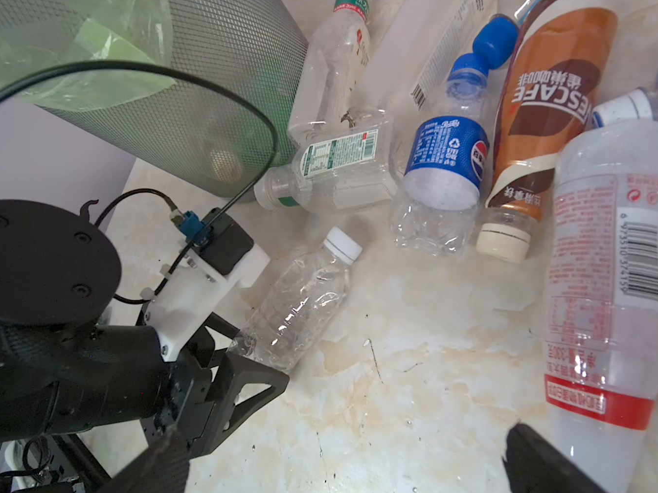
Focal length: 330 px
Taking the top-left corner as the origin, which would have the minimum y pixel coordinate, the blue cap at (493, 44) or the plastic bottle at (621, 166)? the blue cap
Pulled directly away from the camera, would the blue cap at (493, 44) lead the way ahead of the plastic bottle at (621, 166)? yes
If the plastic bottle at (621, 166) rolls and bumps the blue cap at (493, 44), does the blue cap at (493, 44) get pushed right or left as the camera sees it? left
If I want a cropped picture showing the blue cap at (493, 44) without the plastic bottle at (621, 166), should I cut from the left or right side? right
